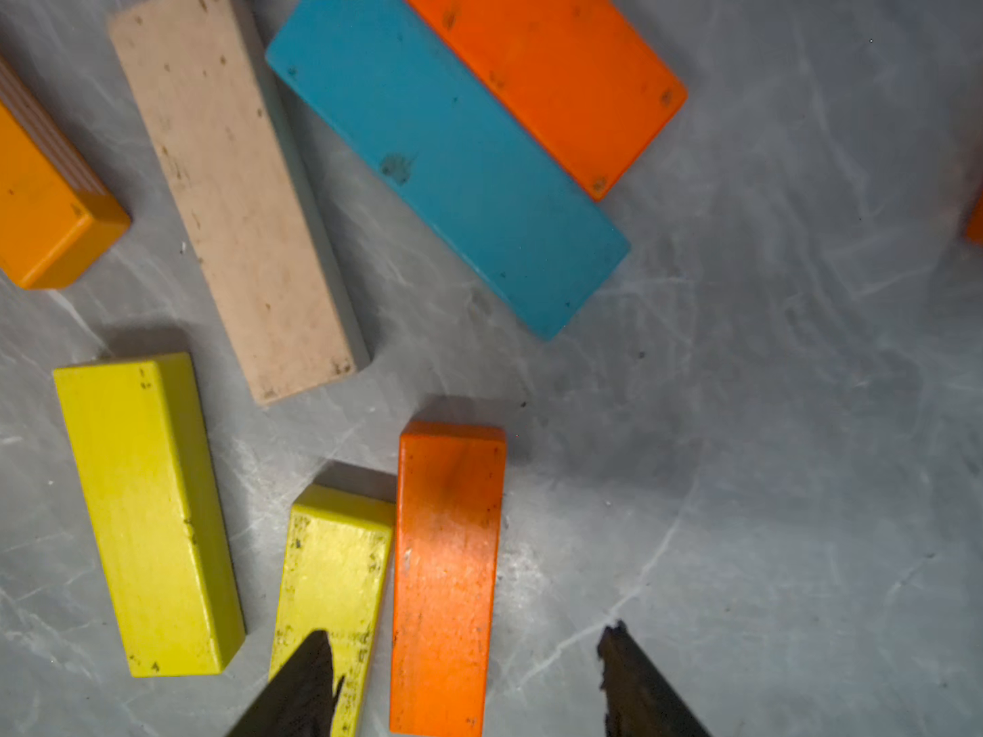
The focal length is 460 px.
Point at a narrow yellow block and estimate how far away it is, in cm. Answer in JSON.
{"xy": [336, 556], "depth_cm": 12.9}
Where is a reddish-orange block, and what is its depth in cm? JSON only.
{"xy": [444, 576], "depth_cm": 12.9}
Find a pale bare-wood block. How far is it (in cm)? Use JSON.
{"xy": [234, 197], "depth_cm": 11.2}
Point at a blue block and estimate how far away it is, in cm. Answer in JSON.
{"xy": [444, 160], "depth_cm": 10.7}
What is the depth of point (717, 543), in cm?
13.8
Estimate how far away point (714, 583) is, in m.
0.141
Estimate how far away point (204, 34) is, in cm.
10.5
